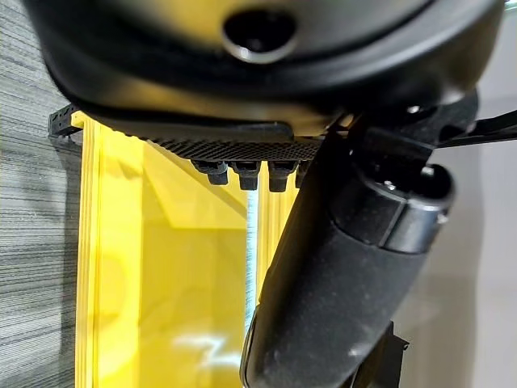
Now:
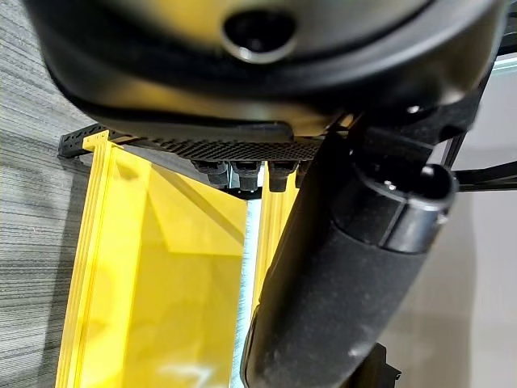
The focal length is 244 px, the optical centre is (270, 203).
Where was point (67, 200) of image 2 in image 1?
[64, 182]
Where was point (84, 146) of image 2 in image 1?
[73, 123]
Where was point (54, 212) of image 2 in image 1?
[53, 196]
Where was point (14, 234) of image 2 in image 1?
[15, 219]
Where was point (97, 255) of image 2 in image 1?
[101, 234]
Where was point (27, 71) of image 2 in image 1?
[4, 48]
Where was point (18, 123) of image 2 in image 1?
[3, 104]
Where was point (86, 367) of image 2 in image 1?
[104, 342]
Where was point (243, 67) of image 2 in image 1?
on the gripper
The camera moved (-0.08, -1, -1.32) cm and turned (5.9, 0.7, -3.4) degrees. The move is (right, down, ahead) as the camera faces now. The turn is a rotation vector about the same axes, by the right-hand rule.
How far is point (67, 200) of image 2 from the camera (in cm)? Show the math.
Same point in image 1: (64, 182)
Lens distortion: small
With the camera's turn undone = (64, 182) rotated by (-5.9, -0.7, 3.4) degrees = (61, 195)
Disparity in x = 61 - 67 = -6 px, too small to triangulate
Estimated depth ~ 54.4 cm
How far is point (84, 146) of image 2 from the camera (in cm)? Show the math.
Same point in image 1: (73, 123)
Lens distortion: small
With the camera's turn undone = (73, 123) rotated by (-5.9, -0.7, 3.4) degrees = (78, 138)
Disparity in y = 138 - 146 = -8 px, too small to triangulate
Estimated depth ~ 48.1 cm
